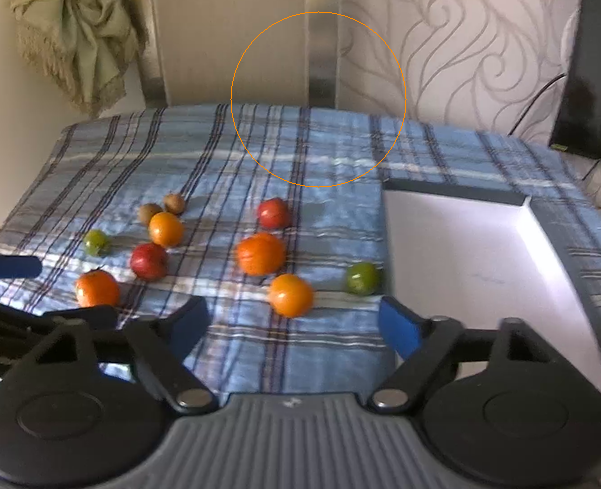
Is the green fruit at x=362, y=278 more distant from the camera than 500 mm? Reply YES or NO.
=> NO
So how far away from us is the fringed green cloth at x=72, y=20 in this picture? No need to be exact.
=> Somewhere near 368 mm.
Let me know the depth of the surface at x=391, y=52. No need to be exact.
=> 535 mm or so.
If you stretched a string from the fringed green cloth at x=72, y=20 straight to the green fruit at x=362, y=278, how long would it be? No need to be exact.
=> It comes to 600 mm.
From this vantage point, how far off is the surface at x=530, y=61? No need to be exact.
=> Approximately 480 mm.
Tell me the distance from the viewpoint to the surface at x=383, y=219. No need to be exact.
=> Around 307 mm.
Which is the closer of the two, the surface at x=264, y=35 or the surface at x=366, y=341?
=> The surface at x=366, y=341, I think.
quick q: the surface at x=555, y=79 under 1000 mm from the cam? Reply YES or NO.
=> YES
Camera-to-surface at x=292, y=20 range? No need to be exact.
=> About 472 mm.
